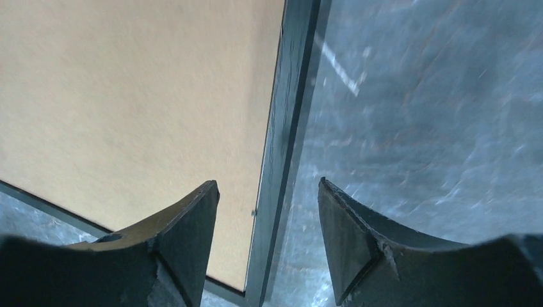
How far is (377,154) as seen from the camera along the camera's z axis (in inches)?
6.98

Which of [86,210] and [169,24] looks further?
[86,210]

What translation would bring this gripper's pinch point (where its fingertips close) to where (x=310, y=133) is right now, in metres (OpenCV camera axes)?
(0.029, -0.031, 0.039)

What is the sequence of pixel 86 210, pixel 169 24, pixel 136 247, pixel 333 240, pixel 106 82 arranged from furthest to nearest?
pixel 86 210, pixel 106 82, pixel 169 24, pixel 333 240, pixel 136 247

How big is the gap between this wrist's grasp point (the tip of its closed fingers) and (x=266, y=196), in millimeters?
71

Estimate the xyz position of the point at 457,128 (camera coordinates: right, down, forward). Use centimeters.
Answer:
(10.6, -1.5, 15.6)

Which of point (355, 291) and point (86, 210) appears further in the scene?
point (86, 210)

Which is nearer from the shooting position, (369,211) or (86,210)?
(369,211)

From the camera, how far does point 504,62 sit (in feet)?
0.454

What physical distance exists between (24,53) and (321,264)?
12.74 inches

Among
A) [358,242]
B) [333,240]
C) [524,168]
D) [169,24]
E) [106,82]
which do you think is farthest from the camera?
[106,82]

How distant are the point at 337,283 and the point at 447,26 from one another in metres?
0.138

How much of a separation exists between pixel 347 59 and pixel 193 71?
0.344ft

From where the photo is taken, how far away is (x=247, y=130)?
0.196m

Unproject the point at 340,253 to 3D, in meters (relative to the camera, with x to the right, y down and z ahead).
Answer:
(0.026, 0.037, 0.103)

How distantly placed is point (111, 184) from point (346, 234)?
0.254 meters

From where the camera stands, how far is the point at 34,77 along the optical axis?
0.845 ft

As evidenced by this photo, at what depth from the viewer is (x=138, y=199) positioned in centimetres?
26.5

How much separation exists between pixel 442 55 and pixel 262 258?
0.646 feet

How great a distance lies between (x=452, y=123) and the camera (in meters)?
0.156

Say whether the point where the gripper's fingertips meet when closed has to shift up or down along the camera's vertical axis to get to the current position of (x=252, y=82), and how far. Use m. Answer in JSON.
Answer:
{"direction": "up", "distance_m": 0.064}

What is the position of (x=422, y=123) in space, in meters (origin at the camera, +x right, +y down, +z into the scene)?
(0.089, -0.018, 0.162)

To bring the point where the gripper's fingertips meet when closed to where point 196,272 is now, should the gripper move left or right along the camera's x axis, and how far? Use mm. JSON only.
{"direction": "left", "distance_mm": 27}

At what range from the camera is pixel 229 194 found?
8.71 inches

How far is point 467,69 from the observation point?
0.145 m

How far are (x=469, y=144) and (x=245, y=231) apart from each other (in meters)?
0.169

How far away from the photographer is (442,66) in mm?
148
